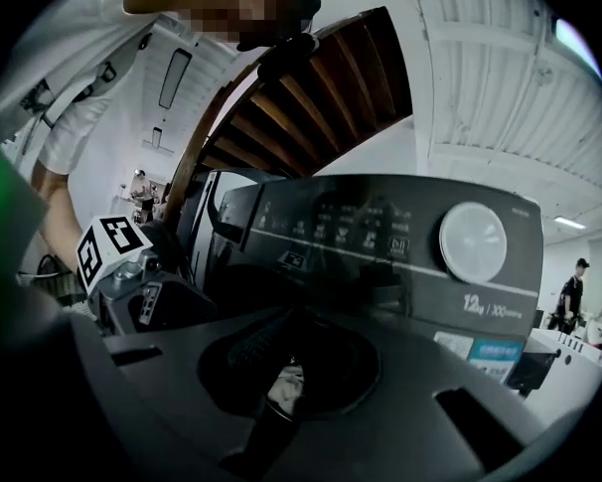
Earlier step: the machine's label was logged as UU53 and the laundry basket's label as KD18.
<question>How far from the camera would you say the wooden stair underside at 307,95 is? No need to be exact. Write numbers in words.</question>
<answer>one hundred two centimetres</answer>
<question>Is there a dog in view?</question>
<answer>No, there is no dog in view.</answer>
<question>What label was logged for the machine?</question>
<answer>The machine's label was logged as UU53.</answer>
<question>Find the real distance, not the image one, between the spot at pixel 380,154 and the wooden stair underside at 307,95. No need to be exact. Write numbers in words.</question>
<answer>one hundred one centimetres</answer>
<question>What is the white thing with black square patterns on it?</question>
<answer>A marker block</answer>
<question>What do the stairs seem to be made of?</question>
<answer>Wood</answer>
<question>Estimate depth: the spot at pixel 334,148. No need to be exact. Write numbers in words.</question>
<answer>one hundred fifty-nine centimetres</answer>
